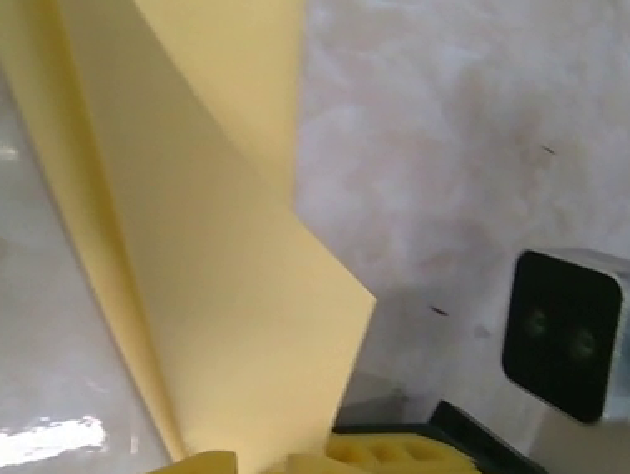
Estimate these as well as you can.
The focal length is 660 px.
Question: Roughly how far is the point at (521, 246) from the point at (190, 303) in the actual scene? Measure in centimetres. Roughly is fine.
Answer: Around 17 centimetres, point to point.

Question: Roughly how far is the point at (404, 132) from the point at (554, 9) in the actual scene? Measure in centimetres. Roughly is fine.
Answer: Around 10 centimetres, point to point.

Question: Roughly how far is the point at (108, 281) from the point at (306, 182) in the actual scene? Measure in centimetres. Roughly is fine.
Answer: Around 6 centimetres, point to point.

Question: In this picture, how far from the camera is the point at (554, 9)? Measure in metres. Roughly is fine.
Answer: Roughly 0.24 metres.

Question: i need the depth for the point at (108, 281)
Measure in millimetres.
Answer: Close to 128 millimetres.

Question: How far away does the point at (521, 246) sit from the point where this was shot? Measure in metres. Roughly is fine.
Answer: Roughly 0.27 metres.

